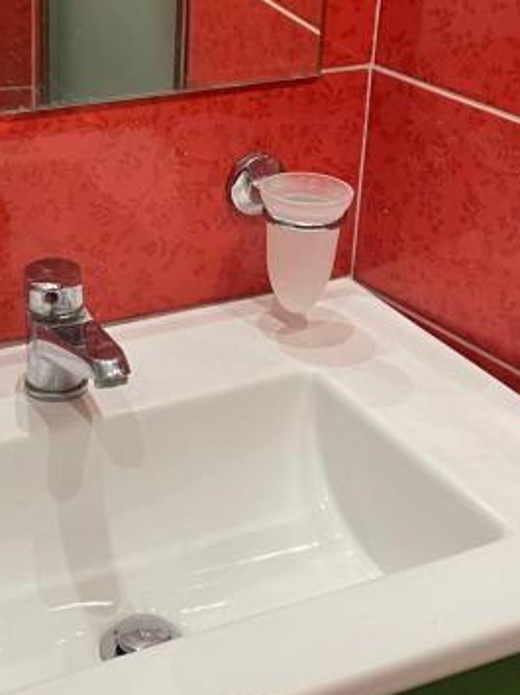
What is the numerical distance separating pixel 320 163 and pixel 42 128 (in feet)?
0.96

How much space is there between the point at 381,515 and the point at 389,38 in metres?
0.43

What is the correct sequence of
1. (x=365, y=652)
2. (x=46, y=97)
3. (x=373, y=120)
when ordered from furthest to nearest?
1. (x=373, y=120)
2. (x=46, y=97)
3. (x=365, y=652)

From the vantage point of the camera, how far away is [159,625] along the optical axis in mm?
1081

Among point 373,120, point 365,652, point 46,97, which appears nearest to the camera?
point 365,652

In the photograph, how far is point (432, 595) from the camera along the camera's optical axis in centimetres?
92

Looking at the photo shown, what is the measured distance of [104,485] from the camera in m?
1.11

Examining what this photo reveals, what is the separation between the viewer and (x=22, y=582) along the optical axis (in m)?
1.08

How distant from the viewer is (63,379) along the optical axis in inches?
43.3

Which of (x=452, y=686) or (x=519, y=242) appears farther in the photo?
(x=519, y=242)

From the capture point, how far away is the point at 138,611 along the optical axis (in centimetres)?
110

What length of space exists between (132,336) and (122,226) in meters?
0.10

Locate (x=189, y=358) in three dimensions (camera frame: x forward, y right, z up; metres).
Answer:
(1.19, -0.06, -0.01)

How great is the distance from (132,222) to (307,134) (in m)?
0.19

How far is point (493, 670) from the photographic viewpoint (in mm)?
948

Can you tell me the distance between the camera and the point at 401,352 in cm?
123

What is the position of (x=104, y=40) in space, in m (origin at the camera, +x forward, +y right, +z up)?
(1.11, -0.13, 0.25)

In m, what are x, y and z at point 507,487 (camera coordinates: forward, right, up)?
(1.05, 0.18, -0.10)

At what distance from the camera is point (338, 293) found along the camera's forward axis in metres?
1.33

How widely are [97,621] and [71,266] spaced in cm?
28

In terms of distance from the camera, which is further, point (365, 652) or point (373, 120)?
point (373, 120)

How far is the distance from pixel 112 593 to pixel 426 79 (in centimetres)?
52
